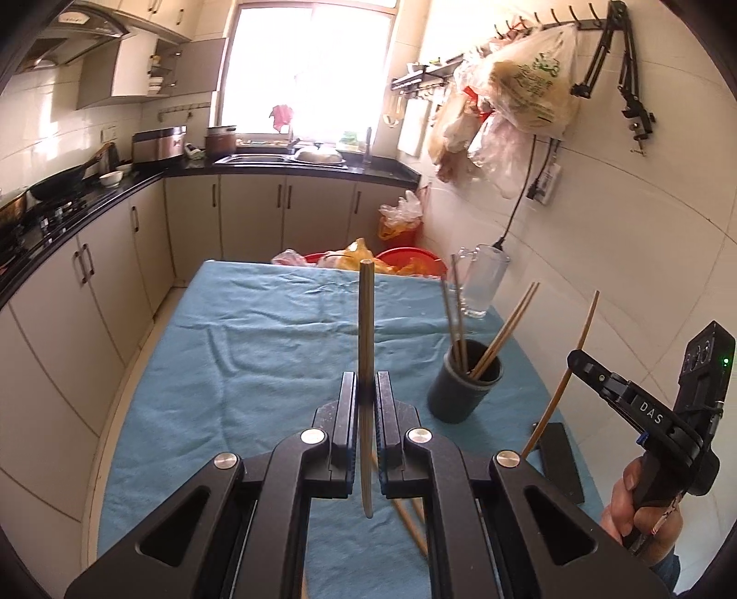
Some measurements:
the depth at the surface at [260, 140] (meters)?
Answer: Somewhere near 1.642 meters.
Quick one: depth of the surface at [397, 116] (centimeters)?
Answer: Depth: 151.6 centimeters.
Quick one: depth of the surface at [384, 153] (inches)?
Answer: Roughly 68.2 inches.
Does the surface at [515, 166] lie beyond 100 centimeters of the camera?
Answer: nope
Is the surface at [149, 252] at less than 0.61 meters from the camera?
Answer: nope
